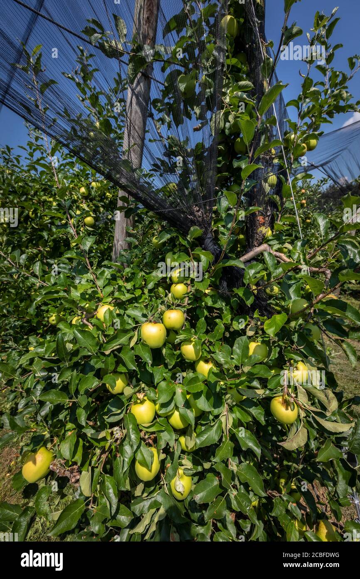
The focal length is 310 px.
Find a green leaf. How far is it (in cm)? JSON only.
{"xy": [109, 492], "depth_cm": 68.2}
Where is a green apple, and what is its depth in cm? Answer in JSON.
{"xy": [146, 470], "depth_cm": 71.6}
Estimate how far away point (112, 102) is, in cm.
70.0
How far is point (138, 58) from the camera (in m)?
0.64
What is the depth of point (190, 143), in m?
0.75
